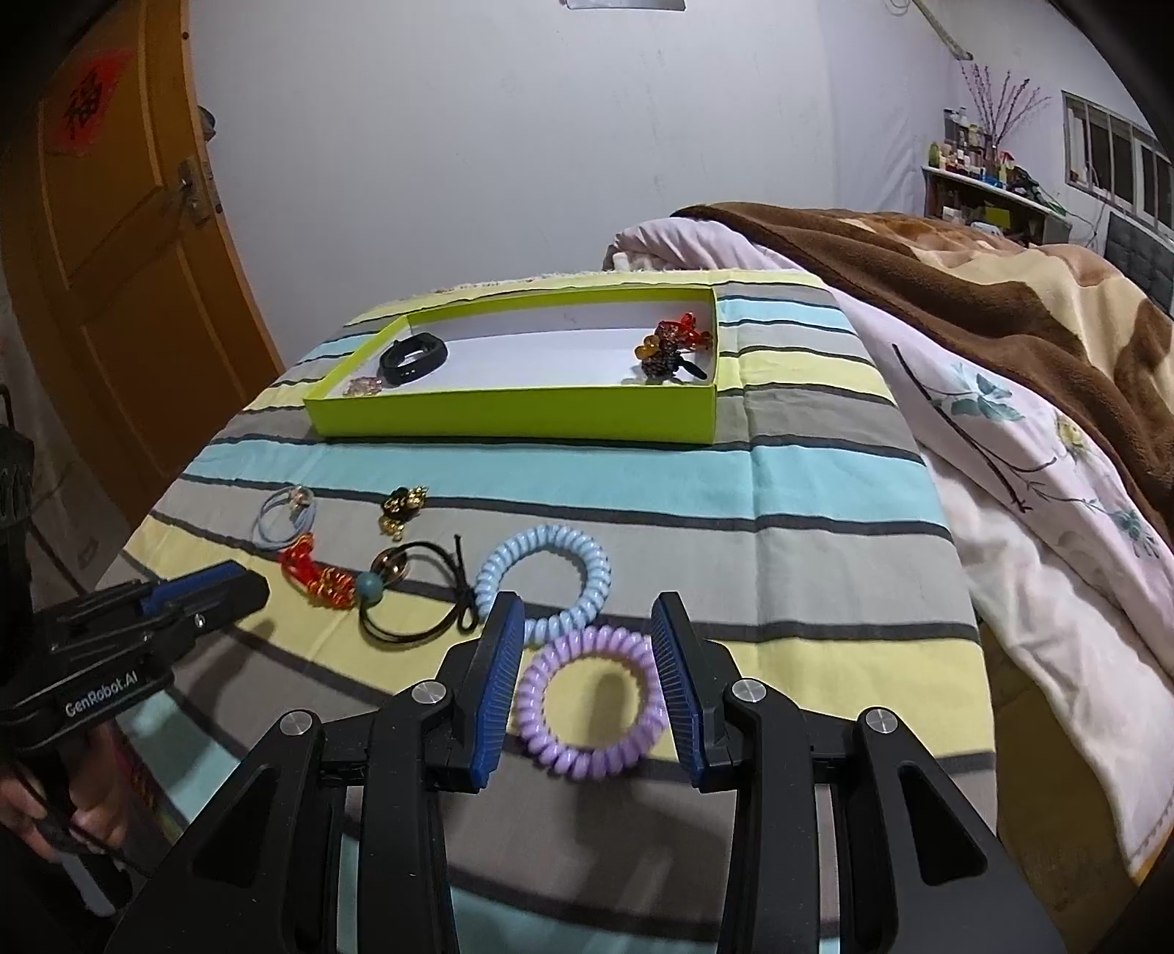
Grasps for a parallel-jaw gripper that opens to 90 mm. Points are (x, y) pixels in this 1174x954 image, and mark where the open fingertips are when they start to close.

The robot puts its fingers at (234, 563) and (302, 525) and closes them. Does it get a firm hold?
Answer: No

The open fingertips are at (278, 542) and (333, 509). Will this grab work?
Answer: No

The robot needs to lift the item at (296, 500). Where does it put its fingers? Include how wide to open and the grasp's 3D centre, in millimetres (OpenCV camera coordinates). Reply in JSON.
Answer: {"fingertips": [[281, 521], [327, 493]], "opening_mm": 35, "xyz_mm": [-166, 8, 232]}

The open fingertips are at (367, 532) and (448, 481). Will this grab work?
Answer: Yes

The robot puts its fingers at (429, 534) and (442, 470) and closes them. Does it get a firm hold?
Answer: No

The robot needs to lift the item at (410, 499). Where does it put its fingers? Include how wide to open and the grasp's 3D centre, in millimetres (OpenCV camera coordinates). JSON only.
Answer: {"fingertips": [[401, 540], [411, 478]], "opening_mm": 46, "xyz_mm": [-90, 7, 217]}

